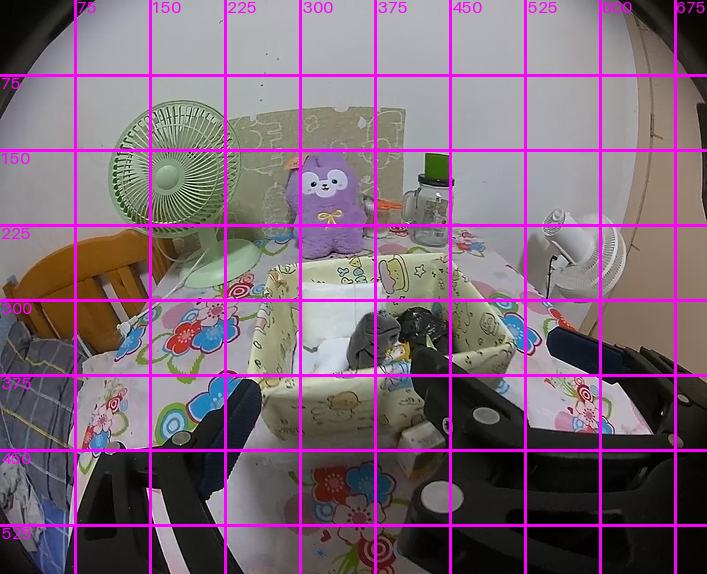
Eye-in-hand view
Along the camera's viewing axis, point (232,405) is 3.6 in out.
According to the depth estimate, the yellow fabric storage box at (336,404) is 6.8 in from the camera.
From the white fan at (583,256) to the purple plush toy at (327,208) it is 27.6 in.
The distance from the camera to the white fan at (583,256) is 21.9 in.
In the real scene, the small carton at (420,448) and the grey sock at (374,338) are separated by 3.9 in, point to point.
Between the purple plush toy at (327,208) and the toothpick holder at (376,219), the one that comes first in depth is the purple plush toy.
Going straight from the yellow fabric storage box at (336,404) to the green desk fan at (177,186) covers 13.9 in.
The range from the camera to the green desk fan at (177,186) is 11.4 in.
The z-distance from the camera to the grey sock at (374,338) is 9.0 in.
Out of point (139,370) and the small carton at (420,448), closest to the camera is the small carton at (420,448).
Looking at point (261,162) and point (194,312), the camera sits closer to point (194,312).
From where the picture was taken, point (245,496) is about 7.0 in away.
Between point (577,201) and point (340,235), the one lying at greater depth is point (577,201).
